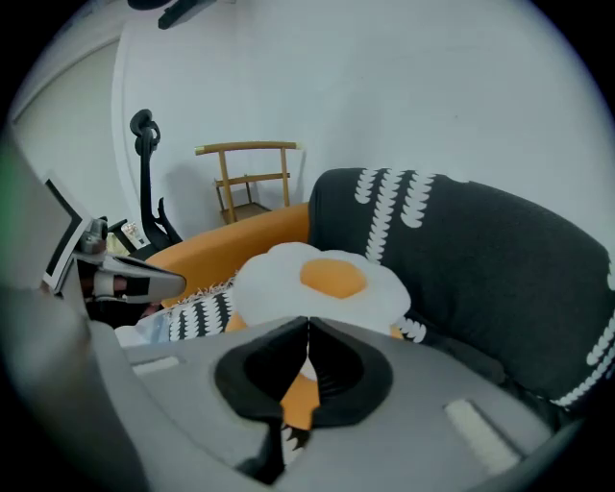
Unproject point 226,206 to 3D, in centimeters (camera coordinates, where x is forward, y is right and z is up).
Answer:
(102.4, -63.4, 31.6)

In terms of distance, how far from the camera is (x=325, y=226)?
0.458m

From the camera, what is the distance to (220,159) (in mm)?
388

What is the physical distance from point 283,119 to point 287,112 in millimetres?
45

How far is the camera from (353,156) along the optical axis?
37.9 cm

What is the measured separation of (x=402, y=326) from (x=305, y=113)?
730mm

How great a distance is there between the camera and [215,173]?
0.910 metres

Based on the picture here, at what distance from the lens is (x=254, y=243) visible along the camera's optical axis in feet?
1.353

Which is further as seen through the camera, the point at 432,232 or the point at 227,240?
the point at 227,240

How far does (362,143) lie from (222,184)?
45.7 centimetres

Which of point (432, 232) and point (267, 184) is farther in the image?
point (267, 184)

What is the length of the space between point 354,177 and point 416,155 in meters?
0.160

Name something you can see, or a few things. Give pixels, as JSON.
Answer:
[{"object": "dark backrest cushion", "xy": [480, 251]}]

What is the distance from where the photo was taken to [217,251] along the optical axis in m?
0.361

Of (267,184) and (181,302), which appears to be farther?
(267,184)

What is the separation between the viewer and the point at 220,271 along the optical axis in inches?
14.94

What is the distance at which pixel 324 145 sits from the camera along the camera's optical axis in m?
0.447

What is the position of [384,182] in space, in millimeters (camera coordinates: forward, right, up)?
(288, 171, 145)
